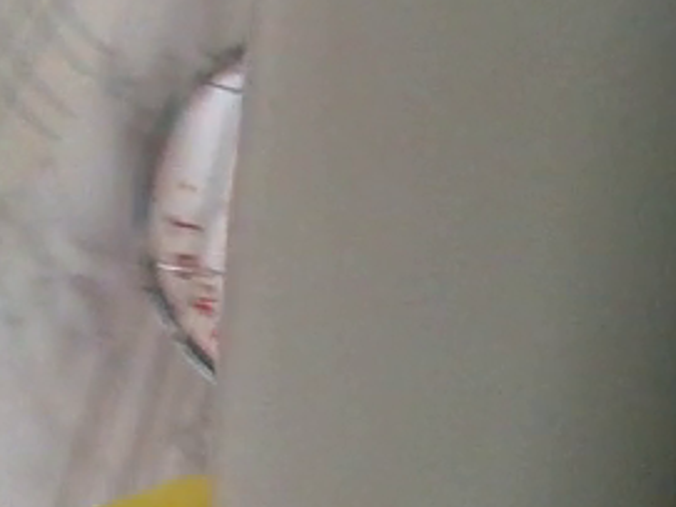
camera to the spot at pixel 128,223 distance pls I'd say 0.41 metres.
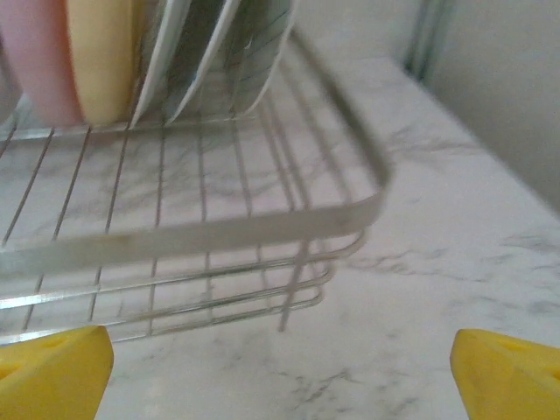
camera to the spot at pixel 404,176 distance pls I'd say 0.30 metres.
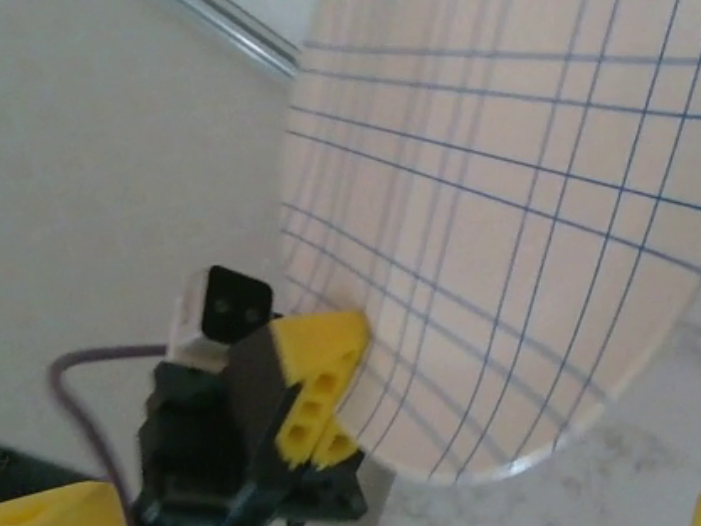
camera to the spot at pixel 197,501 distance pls I'd say 0.26 metres.
